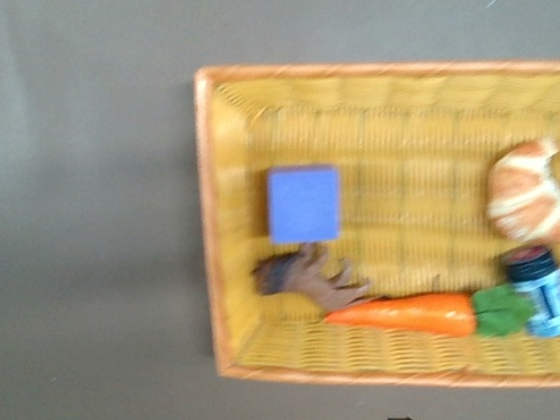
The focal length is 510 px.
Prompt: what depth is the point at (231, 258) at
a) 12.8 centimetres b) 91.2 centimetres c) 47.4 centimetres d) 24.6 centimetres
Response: c

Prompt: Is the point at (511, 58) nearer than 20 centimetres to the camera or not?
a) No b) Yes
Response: a

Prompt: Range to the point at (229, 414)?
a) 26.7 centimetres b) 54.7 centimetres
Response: b

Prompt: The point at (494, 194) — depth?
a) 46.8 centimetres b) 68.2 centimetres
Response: a

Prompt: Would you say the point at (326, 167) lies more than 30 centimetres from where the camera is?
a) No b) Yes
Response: b

